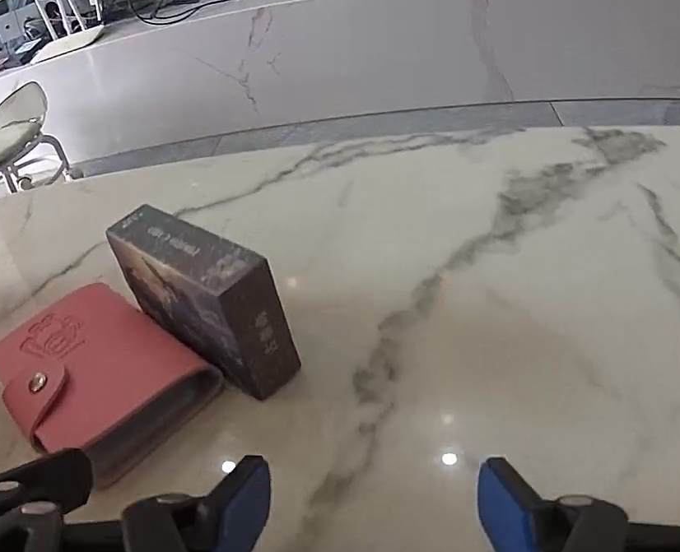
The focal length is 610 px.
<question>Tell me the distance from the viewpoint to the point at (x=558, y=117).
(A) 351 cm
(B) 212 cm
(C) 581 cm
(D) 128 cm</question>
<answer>(D) 128 cm</answer>
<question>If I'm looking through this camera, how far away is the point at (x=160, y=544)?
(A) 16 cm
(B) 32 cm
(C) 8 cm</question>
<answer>(C) 8 cm</answer>
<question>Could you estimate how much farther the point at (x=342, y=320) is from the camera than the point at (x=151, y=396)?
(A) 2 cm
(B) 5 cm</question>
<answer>(B) 5 cm</answer>
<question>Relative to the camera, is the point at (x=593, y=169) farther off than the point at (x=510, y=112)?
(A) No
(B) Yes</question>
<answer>(A) No</answer>
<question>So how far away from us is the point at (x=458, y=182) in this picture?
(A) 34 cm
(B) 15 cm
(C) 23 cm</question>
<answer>(A) 34 cm</answer>
